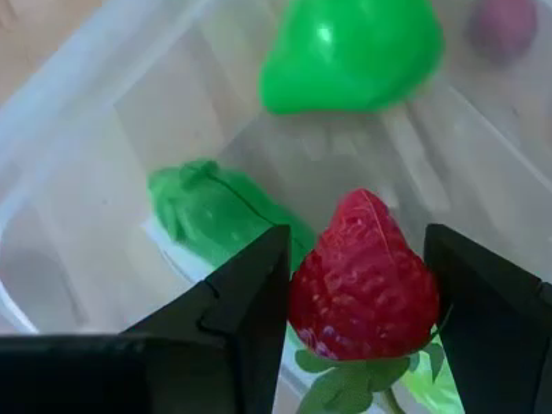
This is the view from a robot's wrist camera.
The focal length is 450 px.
<question>Give your best guess for how wide the red strawberry located at (364,299) is.</question>
<answer>2.8cm</answer>
